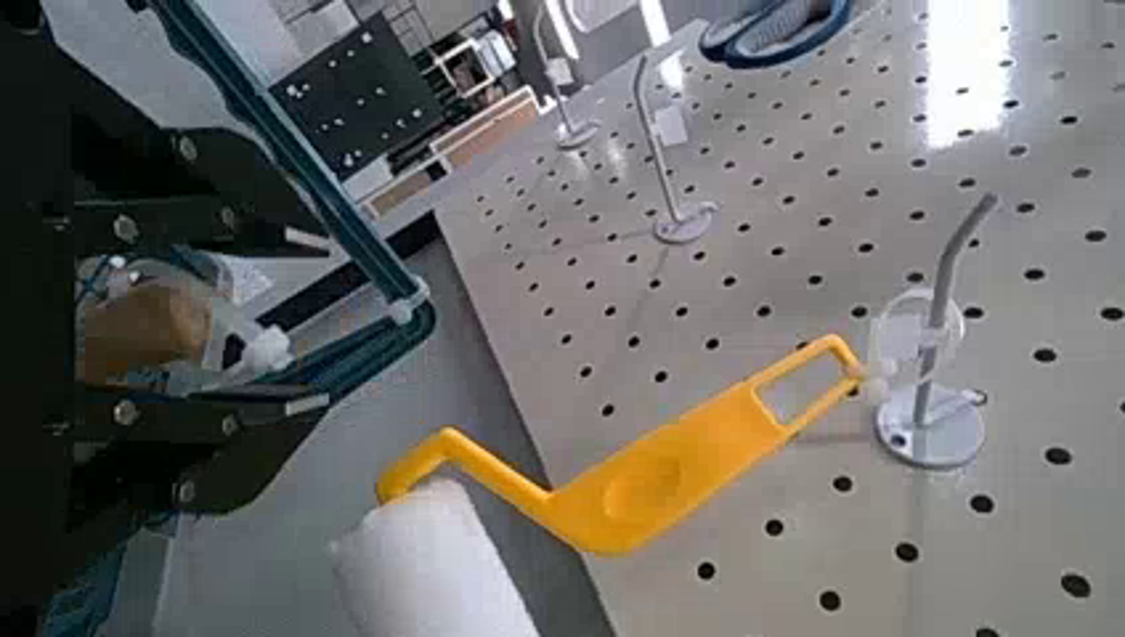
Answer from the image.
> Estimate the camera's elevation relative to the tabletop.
~21.0 centimeters
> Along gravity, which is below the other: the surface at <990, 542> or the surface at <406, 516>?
the surface at <990, 542>
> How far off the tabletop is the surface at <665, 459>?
~7.6 centimeters
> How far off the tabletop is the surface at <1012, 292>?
~0.0 centimeters
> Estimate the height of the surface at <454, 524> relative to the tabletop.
~8.4 centimeters
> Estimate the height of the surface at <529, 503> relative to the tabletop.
~8.0 centimeters
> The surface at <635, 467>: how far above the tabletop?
~7.7 centimeters
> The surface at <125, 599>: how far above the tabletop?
~9.4 centimeters
